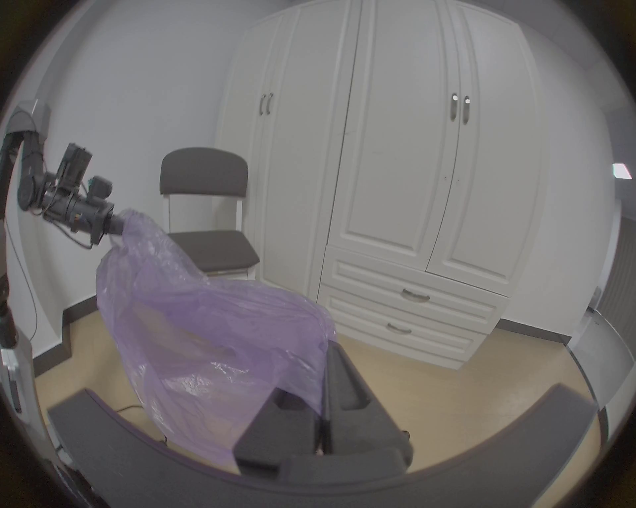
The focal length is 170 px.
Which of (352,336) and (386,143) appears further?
(352,336)

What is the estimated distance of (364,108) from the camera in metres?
0.492

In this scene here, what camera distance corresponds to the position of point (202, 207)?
109.5cm

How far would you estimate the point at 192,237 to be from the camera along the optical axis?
0.578m

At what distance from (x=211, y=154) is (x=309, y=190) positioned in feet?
1.512

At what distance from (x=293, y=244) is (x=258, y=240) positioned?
8.46 inches

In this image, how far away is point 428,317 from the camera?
602mm

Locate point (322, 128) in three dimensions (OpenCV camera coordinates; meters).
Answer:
(0.019, -0.491, 0.575)

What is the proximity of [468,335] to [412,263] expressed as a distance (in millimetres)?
428

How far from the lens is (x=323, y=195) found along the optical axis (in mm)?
655

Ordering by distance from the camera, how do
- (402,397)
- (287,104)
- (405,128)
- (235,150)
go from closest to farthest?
(405,128), (402,397), (287,104), (235,150)

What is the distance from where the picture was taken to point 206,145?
807mm

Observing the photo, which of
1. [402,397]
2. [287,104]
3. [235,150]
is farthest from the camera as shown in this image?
[235,150]

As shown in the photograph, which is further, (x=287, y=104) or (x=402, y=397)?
(x=287, y=104)

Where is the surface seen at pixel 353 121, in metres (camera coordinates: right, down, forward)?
(0.131, -0.486, 0.523)

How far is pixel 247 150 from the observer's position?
0.741 metres

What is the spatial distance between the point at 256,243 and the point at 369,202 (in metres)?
0.597

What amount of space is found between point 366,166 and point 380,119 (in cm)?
18.2

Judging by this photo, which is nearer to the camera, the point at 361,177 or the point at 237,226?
the point at 361,177

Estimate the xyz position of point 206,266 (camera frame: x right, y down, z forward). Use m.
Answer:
(-0.304, 0.032, 0.418)

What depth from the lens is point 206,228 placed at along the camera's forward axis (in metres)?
1.181

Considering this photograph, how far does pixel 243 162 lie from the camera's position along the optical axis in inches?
26.91

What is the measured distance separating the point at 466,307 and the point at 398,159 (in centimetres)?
60.8
